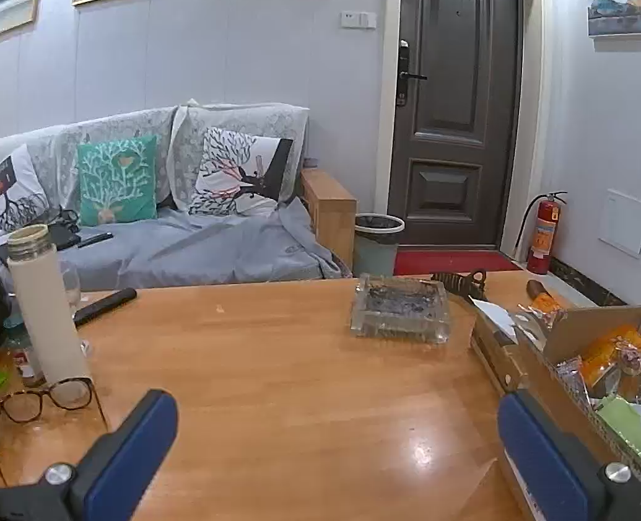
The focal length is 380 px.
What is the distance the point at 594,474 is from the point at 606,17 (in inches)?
91.28

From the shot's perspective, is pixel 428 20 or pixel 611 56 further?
pixel 428 20

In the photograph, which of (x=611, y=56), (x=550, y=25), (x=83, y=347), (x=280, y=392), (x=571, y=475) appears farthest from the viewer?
(x=550, y=25)

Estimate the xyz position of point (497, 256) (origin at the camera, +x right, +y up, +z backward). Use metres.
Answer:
(1.153, 0.034, -2.300)

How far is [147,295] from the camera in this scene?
2.160 ft

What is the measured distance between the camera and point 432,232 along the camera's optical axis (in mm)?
2322

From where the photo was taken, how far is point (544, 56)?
175.0cm

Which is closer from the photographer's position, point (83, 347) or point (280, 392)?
point (280, 392)

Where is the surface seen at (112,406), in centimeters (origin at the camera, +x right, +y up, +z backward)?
(-25.5, -17.2, -38.5)

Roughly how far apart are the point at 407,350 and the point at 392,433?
170 mm

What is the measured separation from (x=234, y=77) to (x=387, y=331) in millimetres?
1531

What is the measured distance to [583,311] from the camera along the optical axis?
0.263 m

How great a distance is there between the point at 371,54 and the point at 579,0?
1.362 meters

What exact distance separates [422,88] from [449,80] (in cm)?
19.2

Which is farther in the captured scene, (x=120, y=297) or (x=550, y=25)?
(x=550, y=25)

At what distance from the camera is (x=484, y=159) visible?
2.193 meters

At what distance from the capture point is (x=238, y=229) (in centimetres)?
136.6

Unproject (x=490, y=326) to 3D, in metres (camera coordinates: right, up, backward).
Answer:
(0.229, -0.088, -0.469)

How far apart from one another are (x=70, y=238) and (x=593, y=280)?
2.557 metres

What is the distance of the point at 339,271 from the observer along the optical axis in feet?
3.822

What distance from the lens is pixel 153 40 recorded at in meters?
1.478

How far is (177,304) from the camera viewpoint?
630 mm

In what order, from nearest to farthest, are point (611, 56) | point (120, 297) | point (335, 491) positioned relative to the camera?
point (335, 491) < point (120, 297) < point (611, 56)
